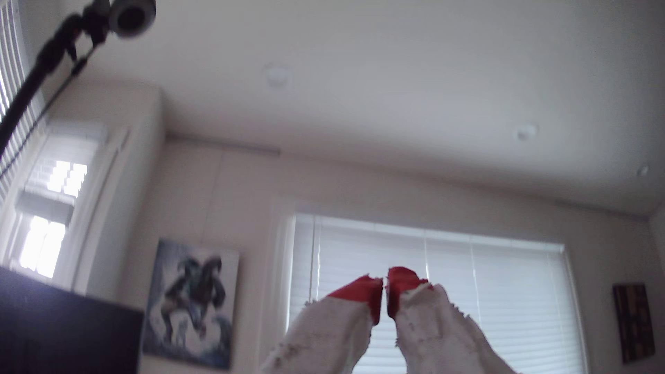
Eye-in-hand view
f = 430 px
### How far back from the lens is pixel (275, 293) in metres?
roughly 1.36m

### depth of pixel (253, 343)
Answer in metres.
roughly 1.23m

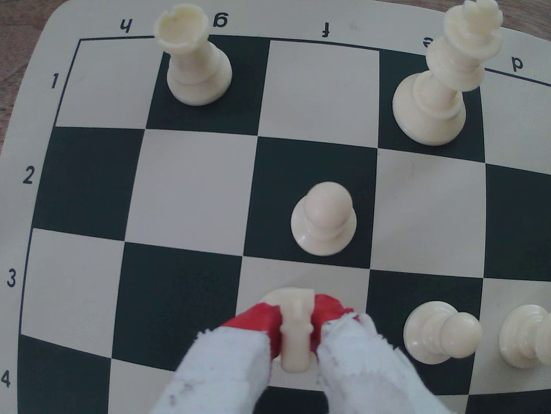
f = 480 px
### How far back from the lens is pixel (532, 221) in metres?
roughly 0.14m

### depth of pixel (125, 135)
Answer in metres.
roughly 0.15m

